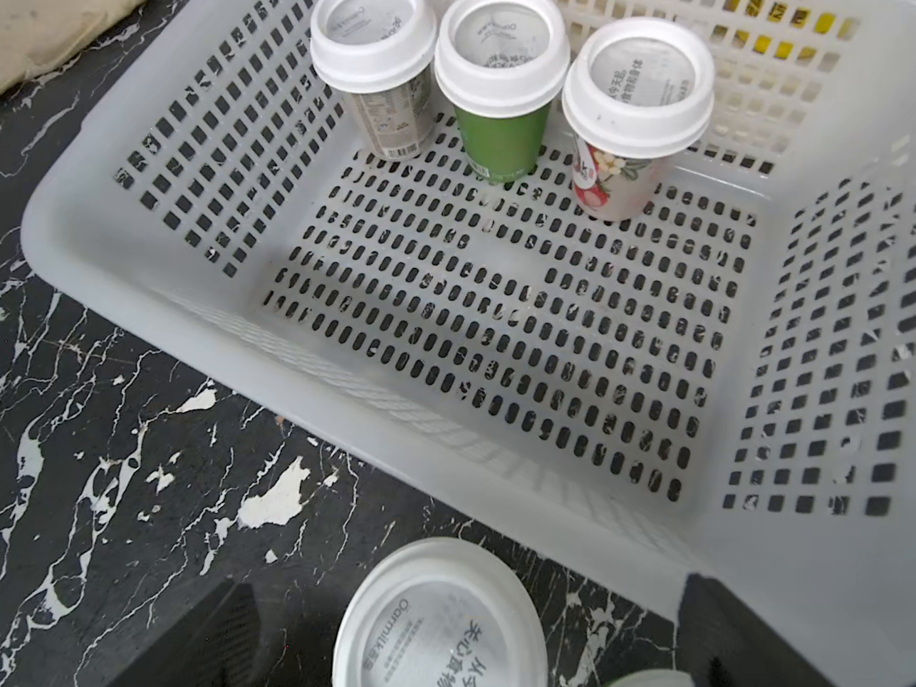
For the yogurt cup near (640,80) to come late in a sideways sweep across the picture, which side should the sweep start on, left or right? Left
If the yogurt cup slid straight toward the gripper, which way would it move across this image, right or left? Left
